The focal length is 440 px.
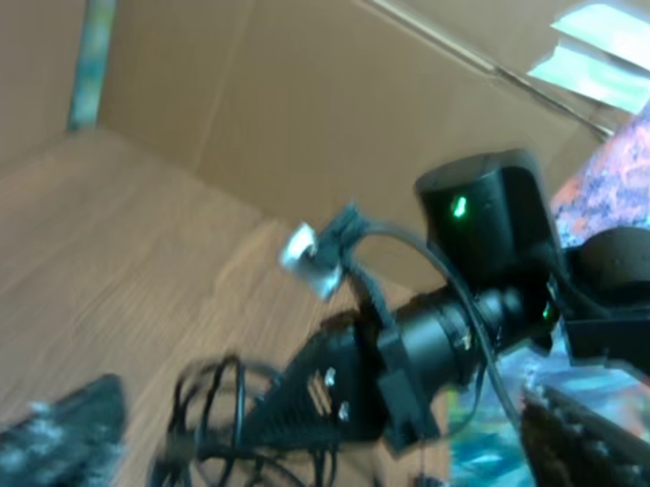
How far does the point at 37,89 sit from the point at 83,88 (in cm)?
13.0

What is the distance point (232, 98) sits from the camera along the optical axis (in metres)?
0.78

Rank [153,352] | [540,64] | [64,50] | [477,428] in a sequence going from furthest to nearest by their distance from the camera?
[477,428] → [64,50] → [540,64] → [153,352]

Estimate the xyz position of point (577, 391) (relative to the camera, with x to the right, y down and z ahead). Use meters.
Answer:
(0.579, 0.340, 0.993)

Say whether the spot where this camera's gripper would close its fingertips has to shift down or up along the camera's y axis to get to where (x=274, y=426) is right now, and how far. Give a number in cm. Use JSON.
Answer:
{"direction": "down", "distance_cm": 7.1}

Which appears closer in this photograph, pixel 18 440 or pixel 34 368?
pixel 18 440

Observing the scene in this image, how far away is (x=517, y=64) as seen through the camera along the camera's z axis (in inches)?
25.71

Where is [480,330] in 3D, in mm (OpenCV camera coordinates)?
(90, 51, 254)

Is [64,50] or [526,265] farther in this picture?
[64,50]

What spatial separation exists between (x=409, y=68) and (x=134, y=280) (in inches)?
20.68

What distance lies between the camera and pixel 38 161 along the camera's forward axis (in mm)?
722

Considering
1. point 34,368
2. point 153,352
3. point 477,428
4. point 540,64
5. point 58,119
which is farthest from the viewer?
point 477,428

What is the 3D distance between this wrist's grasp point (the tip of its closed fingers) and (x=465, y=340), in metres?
0.18

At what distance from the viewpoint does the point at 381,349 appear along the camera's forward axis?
0.23 meters

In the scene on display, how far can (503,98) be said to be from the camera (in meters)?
0.68

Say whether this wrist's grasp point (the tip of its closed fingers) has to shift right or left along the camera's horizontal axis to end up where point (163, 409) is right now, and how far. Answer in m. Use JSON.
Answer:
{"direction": "left", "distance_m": 0.190}

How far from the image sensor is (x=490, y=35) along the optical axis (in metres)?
0.64

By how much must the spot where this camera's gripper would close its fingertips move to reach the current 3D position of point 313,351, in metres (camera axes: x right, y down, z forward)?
(-0.007, 0.028, 0.158)

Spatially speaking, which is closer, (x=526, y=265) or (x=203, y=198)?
(x=526, y=265)

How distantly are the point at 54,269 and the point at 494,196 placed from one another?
0.58m

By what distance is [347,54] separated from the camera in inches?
27.45

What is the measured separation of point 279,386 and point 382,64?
0.58 meters

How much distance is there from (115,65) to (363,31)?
1.482 feet

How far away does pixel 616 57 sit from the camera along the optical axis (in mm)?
616

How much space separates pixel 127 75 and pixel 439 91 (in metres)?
0.55

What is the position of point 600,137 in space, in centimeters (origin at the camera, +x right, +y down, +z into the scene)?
(43.4, -16.7, 68.2)

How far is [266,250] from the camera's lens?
81.1cm
